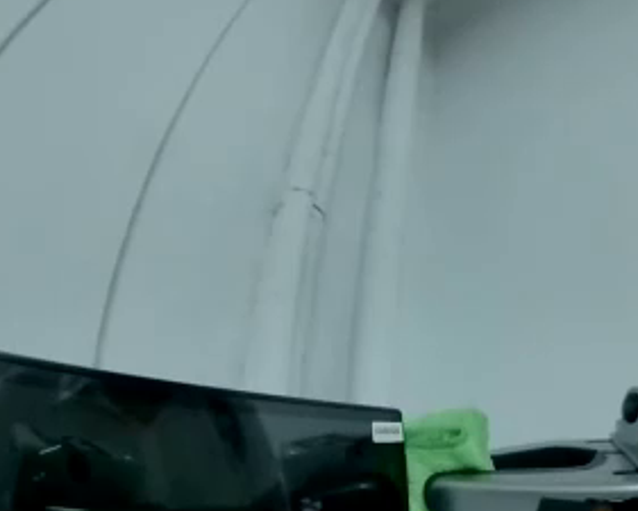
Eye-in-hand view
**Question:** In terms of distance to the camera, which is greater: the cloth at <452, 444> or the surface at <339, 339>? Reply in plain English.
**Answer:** The surface at <339, 339>.

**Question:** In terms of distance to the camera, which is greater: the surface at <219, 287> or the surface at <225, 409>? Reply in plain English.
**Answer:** The surface at <219, 287>.

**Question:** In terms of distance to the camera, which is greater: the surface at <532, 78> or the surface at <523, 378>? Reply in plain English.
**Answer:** The surface at <532, 78>.

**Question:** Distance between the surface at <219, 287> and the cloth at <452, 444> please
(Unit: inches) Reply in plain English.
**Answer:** I get 18.8 inches.

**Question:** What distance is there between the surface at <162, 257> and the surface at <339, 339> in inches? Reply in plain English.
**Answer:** Around 13.3 inches, point to point.

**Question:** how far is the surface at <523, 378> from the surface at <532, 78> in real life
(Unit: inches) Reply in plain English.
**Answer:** Straight line: 32.6 inches.

